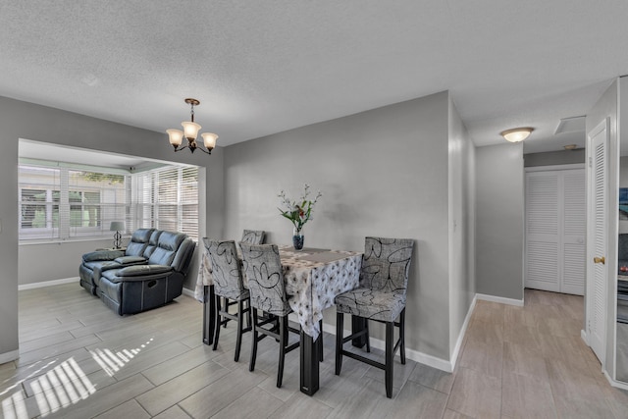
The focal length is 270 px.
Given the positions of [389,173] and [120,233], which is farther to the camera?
[120,233]

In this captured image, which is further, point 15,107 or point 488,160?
point 488,160

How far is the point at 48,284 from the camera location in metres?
5.12

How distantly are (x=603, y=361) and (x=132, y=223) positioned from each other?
8.04 meters

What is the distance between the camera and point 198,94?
2562 mm

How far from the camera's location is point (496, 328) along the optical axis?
3322 millimetres

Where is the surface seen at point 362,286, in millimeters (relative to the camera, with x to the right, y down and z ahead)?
(499, 786, 2777)

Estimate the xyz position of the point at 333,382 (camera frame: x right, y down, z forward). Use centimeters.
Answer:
(16, 145, 227)

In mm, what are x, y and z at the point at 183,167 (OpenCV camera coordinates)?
(-2353, -764, 4895)

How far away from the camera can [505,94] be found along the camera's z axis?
2.53m

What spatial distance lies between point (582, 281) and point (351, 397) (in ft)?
15.7

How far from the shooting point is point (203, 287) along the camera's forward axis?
9.70 ft

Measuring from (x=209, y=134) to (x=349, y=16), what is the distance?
5.77 ft

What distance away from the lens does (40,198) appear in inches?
206

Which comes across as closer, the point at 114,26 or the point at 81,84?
the point at 114,26

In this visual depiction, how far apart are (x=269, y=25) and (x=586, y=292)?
13.1 ft

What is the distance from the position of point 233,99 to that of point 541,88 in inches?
112

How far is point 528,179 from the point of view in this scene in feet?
15.9

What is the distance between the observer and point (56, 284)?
521 centimetres

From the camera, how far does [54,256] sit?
5242 mm

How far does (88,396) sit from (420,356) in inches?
109

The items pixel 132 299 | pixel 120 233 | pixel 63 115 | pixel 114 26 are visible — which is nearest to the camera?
pixel 114 26

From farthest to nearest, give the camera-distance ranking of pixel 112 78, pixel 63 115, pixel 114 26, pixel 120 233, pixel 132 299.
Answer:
1. pixel 120 233
2. pixel 132 299
3. pixel 63 115
4. pixel 112 78
5. pixel 114 26
